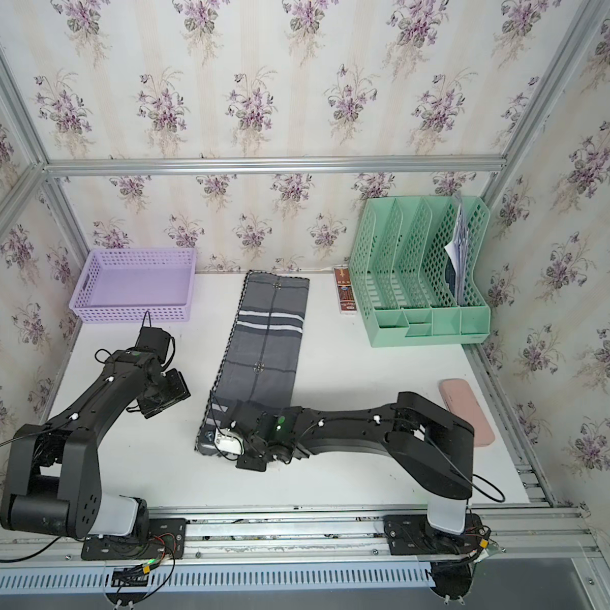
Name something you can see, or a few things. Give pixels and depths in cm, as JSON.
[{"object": "white papers in organizer", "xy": [456, 251], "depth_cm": 93.8}, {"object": "green plastic file organizer", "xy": [420, 268], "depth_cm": 109.0}, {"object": "purple perforated plastic basket", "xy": [125, 281], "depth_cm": 123.5}, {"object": "small brown box", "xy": [348, 302], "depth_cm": 114.4}]
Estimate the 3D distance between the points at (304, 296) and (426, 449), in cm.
73.5
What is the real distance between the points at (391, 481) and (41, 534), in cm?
69.3
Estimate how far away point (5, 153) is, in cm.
84.6
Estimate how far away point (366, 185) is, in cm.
105.5
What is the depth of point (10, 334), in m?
0.88
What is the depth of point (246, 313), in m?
1.12
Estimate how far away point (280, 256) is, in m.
1.23
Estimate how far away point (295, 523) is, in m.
0.77
